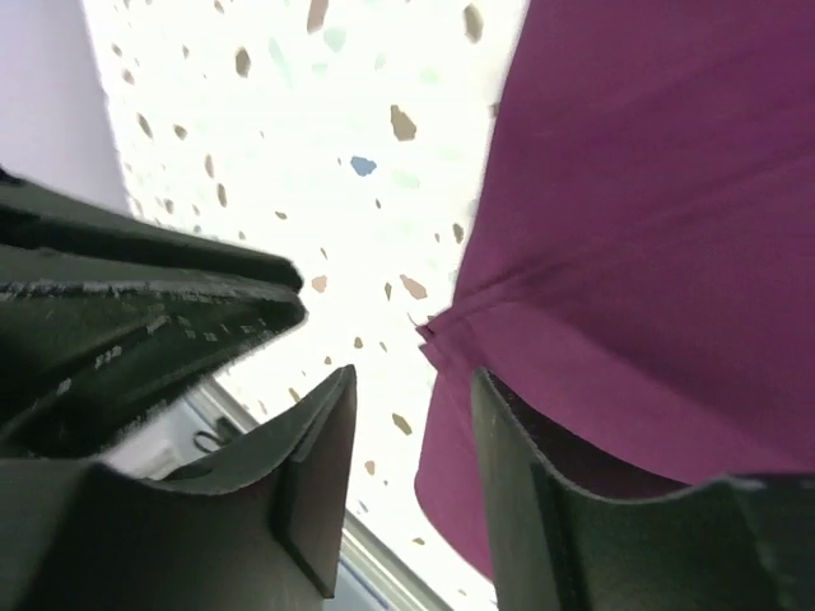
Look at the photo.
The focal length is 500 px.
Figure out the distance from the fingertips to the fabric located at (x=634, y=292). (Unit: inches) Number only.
2.9

